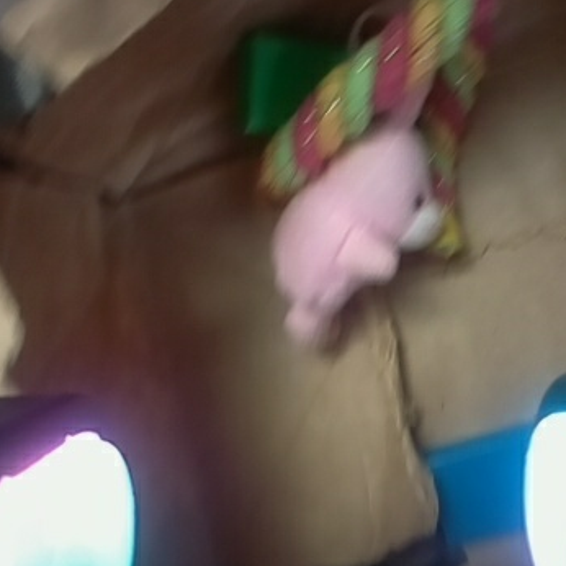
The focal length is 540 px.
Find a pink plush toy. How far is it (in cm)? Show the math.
Position in the image: (344, 231)
Endpoints: (287, 295), (426, 156)
Size in pixels = √((426 − 287)² + (295 − 156)²) = 197 px
Actual size ≈ 6.1 cm
Depth = focal length × actual size / size in pixels = 540 × 6.1 / 197 = 16.7 cm
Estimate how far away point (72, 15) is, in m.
0.10
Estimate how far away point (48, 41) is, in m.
0.10
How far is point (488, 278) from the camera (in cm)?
19.0
